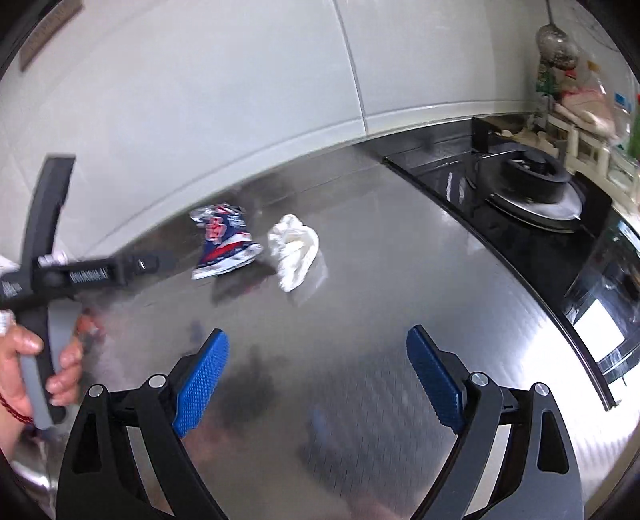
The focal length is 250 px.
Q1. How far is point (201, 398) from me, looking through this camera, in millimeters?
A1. Around 79 mm.

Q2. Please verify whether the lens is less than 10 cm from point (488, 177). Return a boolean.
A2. false

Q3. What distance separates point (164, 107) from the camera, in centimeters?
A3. 23.3 cm or so.

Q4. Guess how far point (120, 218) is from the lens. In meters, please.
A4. Its depth is about 0.303 m.

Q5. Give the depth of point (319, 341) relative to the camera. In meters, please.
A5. Close to 0.195 m.

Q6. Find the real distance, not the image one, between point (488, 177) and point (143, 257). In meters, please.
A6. It's about 0.339 m.

